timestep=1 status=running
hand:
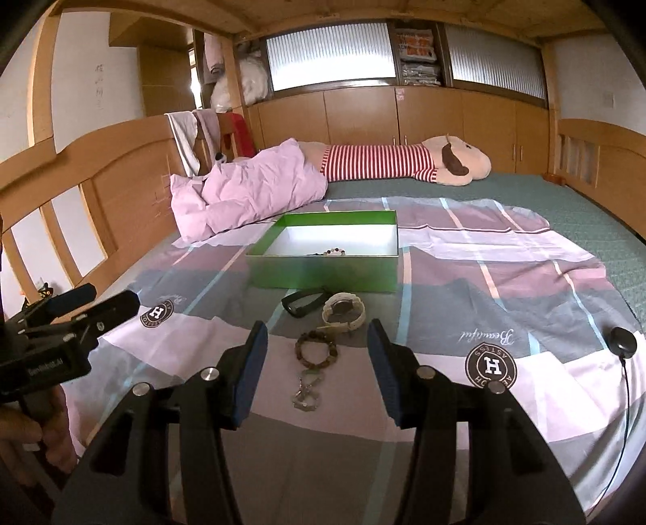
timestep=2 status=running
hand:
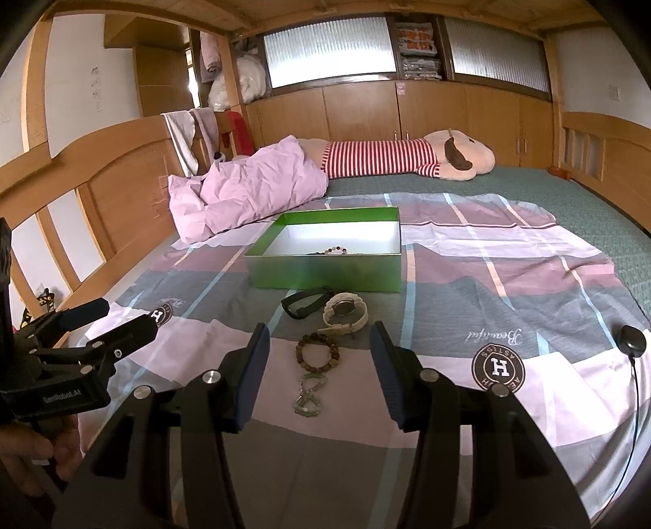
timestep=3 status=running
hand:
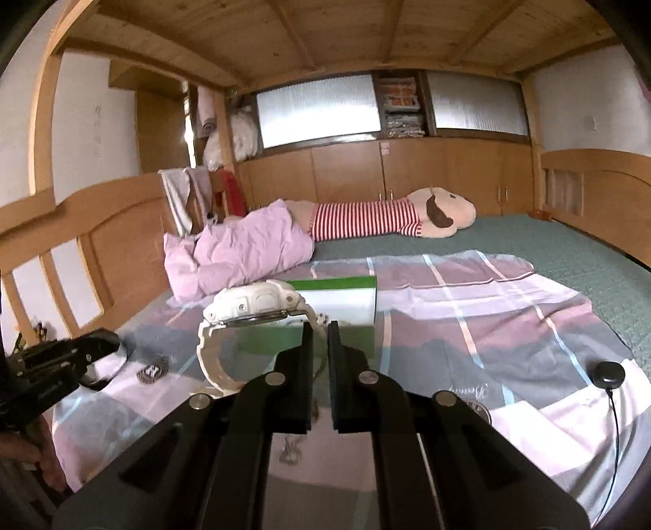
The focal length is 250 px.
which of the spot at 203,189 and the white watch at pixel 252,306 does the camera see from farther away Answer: The spot at 203,189
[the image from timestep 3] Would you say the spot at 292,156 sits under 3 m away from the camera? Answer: Yes
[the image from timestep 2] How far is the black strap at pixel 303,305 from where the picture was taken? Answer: 0.411 m
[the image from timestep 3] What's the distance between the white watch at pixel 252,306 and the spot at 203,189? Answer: 1.114 m
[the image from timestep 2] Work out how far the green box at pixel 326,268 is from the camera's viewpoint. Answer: 0.403 m
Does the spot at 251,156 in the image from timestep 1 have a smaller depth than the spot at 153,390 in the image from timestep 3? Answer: No
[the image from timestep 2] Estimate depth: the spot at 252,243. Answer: 0.653 m
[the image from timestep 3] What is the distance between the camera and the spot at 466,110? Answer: 1.093 m
